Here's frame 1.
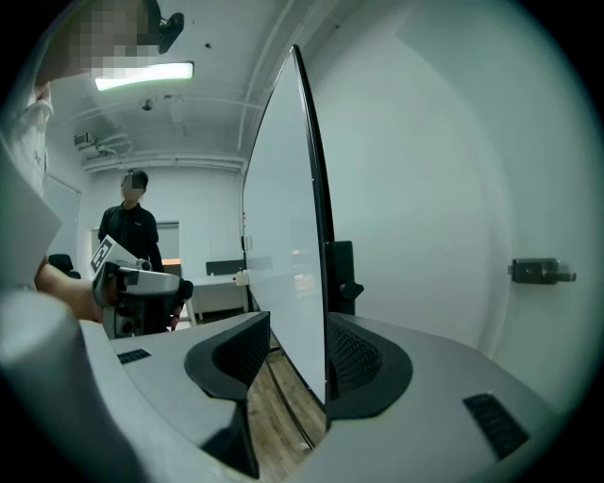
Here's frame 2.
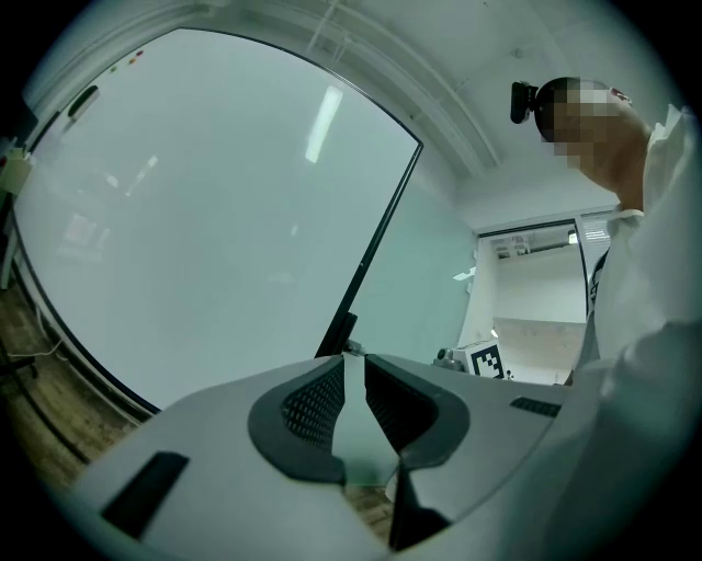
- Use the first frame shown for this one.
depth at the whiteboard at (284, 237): 30.6cm
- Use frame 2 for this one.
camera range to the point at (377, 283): 99.6cm
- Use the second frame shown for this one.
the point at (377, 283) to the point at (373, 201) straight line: 70.2cm
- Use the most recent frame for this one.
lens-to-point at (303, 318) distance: 25.7cm
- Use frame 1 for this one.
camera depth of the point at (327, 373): 16.8cm
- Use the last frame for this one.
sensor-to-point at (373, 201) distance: 32.9cm
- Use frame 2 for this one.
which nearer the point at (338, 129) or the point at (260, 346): the point at (260, 346)
